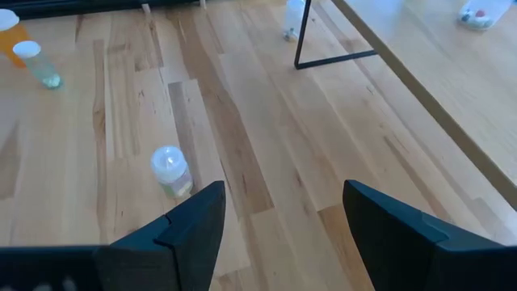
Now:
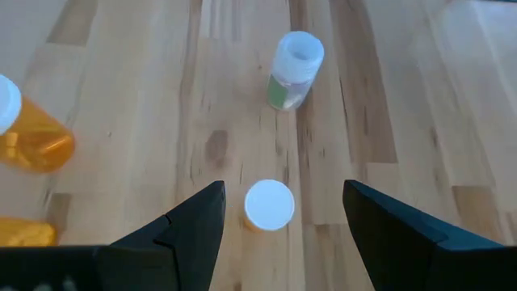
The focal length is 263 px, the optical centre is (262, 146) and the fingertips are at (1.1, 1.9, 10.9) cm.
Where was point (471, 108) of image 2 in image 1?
[322, 149]
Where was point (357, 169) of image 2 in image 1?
[243, 222]
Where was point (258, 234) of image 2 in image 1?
out of view
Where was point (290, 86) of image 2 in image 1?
[173, 182]
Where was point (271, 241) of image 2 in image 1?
out of view
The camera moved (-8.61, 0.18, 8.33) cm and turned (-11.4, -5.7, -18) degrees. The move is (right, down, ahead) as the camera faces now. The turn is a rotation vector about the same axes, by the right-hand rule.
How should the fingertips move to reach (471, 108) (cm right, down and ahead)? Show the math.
Same point in image 1: (322, 149)
Lens distortion: small
Corrected for the turn = (322, 149) rotated by (11.4, 5.7, 18) degrees = (355, 120)
Disparity in x = 355 - 471 = -116 px
Pixels from centre = 355 - 262 = 93 px
Depth = (focal length · move right - pixels from centre · move ahead) / disparity = (263 · (-8.61) - 93 · 8.33) / (-116) = (-2264.43 - 774.69) / (-116) = -3039.12 / (-116) = 26.2 cm
Right of the camera ≈ 21.1 cm
Down from the camera ≈ -3.8 cm
Offset = (right, down, depth) - fingertips = (21.1, -3.8, 26.2) - (1.1, 1.9, 10.9) = (20.0, -5.7, 15.3) cm
Between the fingers? no
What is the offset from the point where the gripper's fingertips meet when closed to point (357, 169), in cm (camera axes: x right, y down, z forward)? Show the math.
Same point in image 1: (243, 222)
Lens distortion: small
Corrected for the turn = (243, 222) rotated by (11.4, 5.7, 18) degrees = (255, 163)
Disparity in x = 255 - 357 = -102 px
Pixels from centre = 255 - 262 = -7 px
Depth = (focal length · move right - pixels from centre · move ahead) / disparity = (263 · (-8.61) - (-7) · 8.33) / (-102) = (-2264.43 - (-58.31)) / (-102) = -2206.12 / (-102) = 21.6 cm
Right of the camera = (x - centre x) · depth / focal length = (357 - 262) · 21.6 / 263 = 7.8 cm
Down from the camera = (y - centre y) · depth / focal length = (169 - 146) · 21.6 / 263 = 1.9 cm
Offset = (right, down, depth) - fingertips = (7.8, 1.9, 21.6) - (1.1, 1.9, 10.9) = (6.7, 0.0, 10.7) cm
Between the fingers? no
